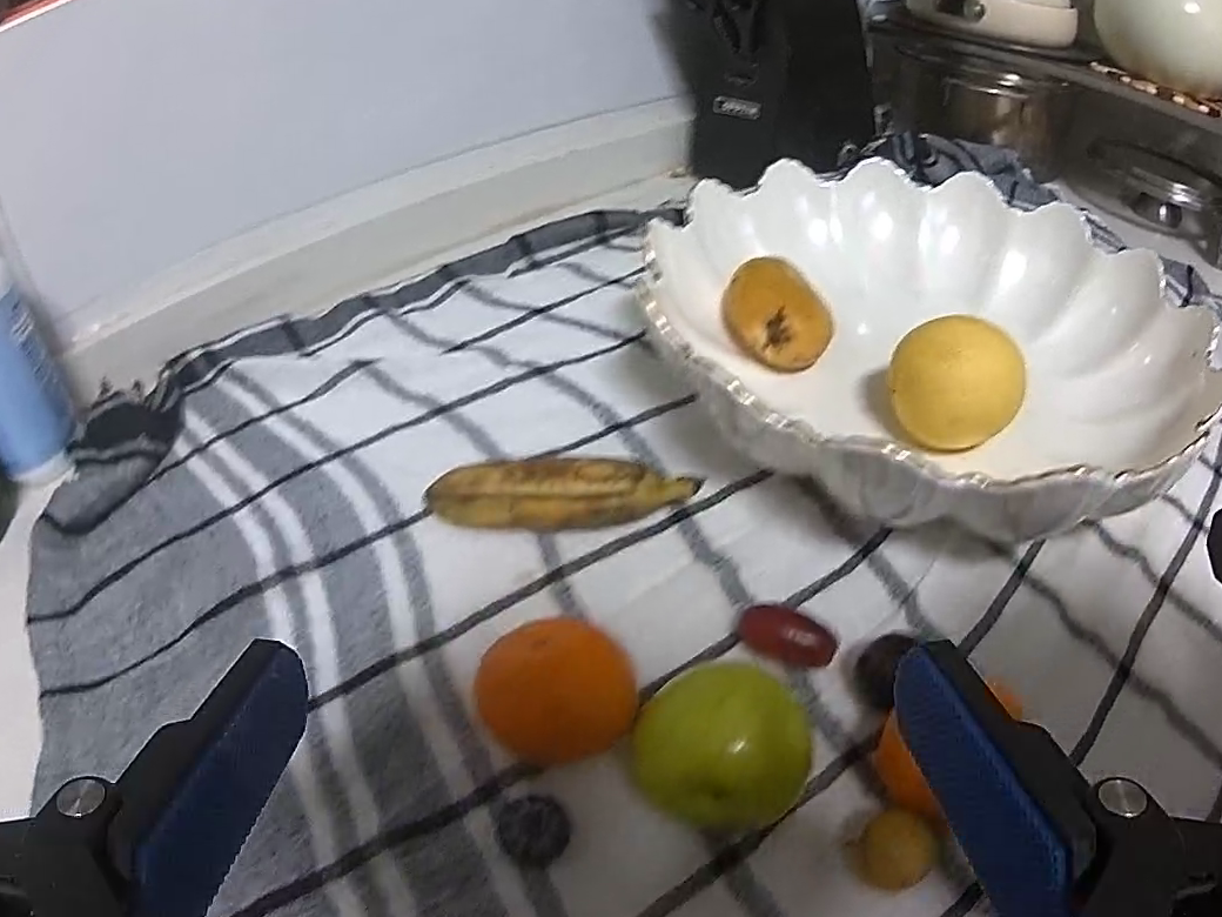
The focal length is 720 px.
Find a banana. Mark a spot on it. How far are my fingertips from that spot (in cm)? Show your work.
Where the fingertips would meet: at (599, 629), depth ≈ 13.1 cm
Banana: at (507, 493), depth ≈ 26.8 cm
Forward = object depth − fingertip depth = 26.8 − 13.1 = 13.7 cm
Right of the fingertips ≈ -3.5 cm
Down from the fingertips ≈ -1.5 cm
Total distance = √(forward² + right² + down²) = √(13.7² + (-3.5)² + (-1.5)²) = 14.2 cm
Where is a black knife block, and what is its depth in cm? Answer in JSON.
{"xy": [800, 100], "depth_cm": 49.3}
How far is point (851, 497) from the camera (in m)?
0.231
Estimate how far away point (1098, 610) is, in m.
0.222
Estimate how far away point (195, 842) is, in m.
0.066
